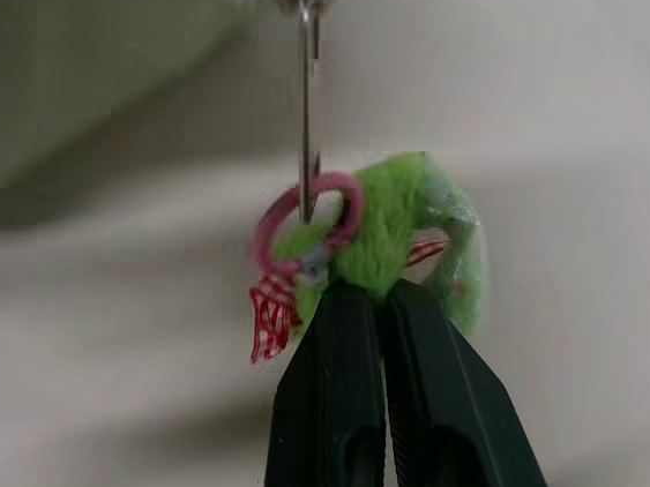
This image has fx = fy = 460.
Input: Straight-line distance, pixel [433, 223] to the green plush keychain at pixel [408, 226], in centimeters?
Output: 0.6 cm
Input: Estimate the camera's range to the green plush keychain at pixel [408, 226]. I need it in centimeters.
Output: 8.7 cm
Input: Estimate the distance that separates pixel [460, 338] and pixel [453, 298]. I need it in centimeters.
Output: 1.9 cm
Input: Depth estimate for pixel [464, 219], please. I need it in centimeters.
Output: 8.9 cm
